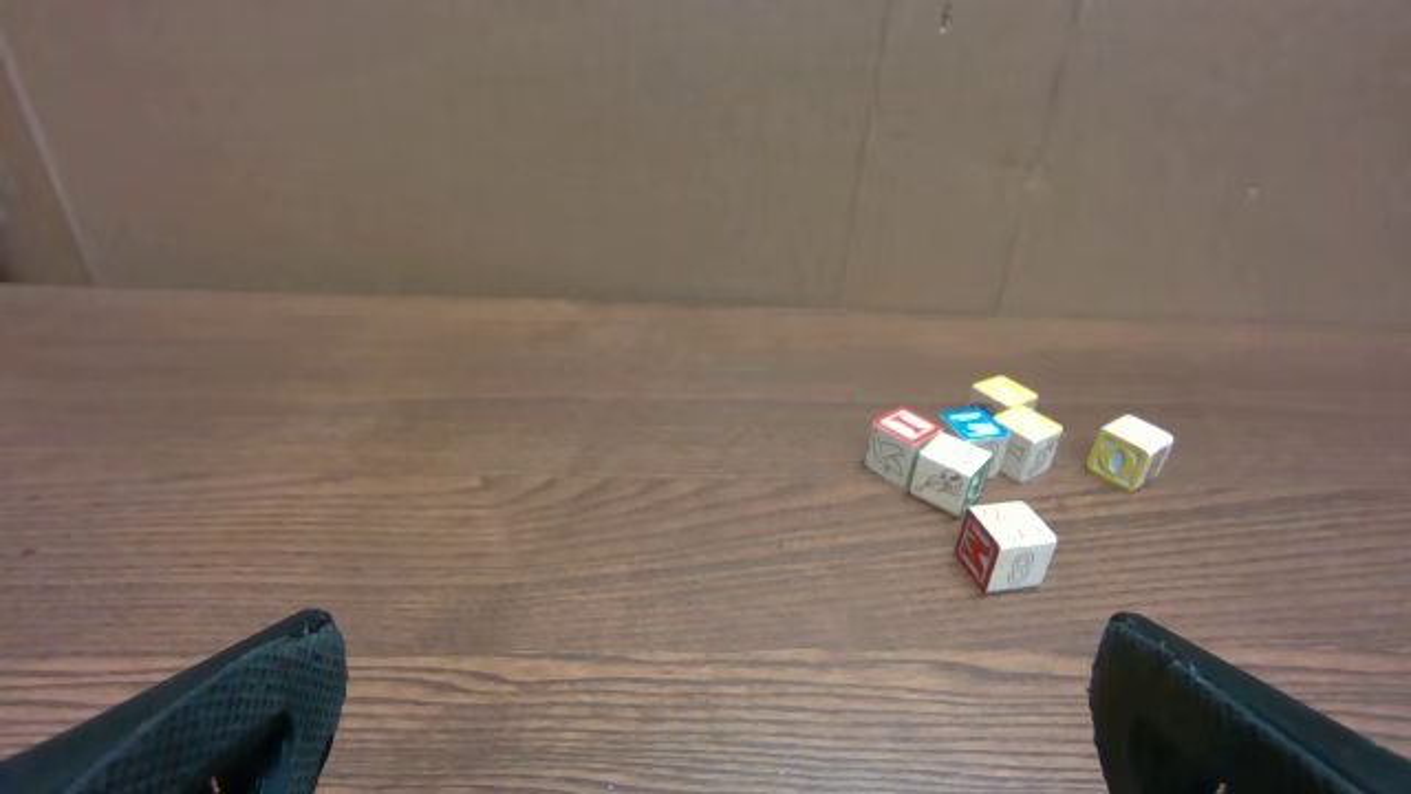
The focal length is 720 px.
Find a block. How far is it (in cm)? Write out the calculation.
Location: (1006, 543)
Edge pixels: (957, 552), (1058, 540)
Size in the image = sqrt((1058 - 957)**2 + (552 - 540)**2) = 102 px
Real size ~ 4.6 cm
Distance = focal length * real size / size in the image = 720 * 4.6 / 102 = 32.5 cm
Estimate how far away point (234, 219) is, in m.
0.581
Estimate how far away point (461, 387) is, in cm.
47.5
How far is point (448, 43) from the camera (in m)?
0.519
